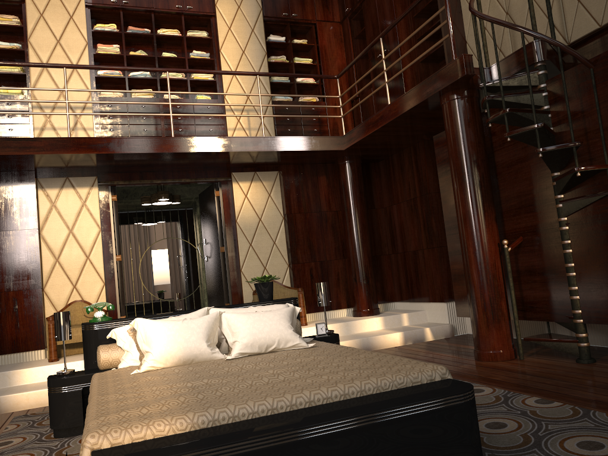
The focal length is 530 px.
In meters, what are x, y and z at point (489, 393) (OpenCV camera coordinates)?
(1.11, 0.99, 3.14)

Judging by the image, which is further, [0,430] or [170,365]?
[0,430]

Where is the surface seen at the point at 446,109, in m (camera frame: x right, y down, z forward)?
(1.19, -0.99, 4.40)

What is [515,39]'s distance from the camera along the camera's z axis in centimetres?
489

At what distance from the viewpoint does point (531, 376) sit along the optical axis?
349 centimetres

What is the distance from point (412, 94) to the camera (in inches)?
184

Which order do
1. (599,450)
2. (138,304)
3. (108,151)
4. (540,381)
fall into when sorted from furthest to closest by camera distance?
(138,304) → (108,151) → (540,381) → (599,450)

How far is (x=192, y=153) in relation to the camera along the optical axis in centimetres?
545

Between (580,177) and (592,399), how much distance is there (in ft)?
4.95

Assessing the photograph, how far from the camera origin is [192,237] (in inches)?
313

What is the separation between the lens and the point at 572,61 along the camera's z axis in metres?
4.44

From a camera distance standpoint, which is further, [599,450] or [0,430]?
[0,430]

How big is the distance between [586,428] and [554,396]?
63 cm

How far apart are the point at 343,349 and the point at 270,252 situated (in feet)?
11.2

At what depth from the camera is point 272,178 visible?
646 cm

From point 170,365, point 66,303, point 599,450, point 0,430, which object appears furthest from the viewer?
point 66,303

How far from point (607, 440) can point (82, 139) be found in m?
4.75

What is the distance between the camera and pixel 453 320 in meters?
5.80

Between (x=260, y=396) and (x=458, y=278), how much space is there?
11.2 ft

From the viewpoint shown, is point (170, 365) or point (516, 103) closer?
point (170, 365)

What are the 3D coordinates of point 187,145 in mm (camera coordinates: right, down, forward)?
(-1189, -842, 5393)

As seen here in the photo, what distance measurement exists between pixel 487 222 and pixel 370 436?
2.81 m

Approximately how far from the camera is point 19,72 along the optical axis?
576 centimetres
